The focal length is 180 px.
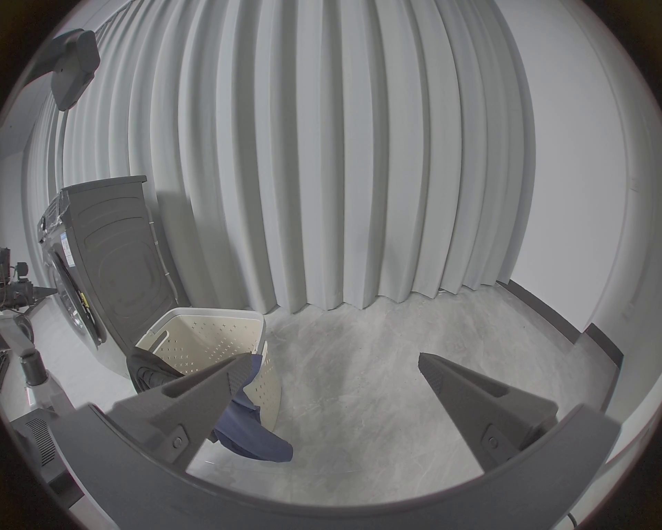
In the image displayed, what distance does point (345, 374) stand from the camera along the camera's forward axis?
65.0 centimetres

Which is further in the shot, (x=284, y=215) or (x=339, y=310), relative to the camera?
(x=339, y=310)

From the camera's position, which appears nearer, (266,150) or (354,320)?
(266,150)

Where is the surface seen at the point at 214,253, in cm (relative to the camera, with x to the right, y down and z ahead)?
(-59.4, -6.0, 82.1)

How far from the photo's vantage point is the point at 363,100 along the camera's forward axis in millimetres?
585

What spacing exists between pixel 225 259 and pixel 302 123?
765 millimetres

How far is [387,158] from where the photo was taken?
761 mm

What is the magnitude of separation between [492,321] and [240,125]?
1630 millimetres

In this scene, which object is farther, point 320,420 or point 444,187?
point 444,187

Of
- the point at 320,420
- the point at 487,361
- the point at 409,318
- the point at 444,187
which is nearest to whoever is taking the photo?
the point at 320,420

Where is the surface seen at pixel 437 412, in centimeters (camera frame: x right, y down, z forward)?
(36.7, 51.4, 46.1)

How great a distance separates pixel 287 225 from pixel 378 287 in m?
0.64

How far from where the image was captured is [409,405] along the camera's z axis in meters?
0.51

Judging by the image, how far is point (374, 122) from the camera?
24.31 inches

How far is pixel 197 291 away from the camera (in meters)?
0.91

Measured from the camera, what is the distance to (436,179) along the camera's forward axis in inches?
30.99

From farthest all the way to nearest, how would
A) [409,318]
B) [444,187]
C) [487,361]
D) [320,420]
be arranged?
[409,318]
[444,187]
[487,361]
[320,420]

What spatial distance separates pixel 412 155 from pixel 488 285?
1.19m

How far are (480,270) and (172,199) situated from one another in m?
1.88

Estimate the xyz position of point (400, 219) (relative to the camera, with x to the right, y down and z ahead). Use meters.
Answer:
(0.346, -0.228, 0.854)

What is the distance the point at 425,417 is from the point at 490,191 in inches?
47.19

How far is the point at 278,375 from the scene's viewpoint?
0.65m

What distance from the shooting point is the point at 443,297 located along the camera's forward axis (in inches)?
42.74
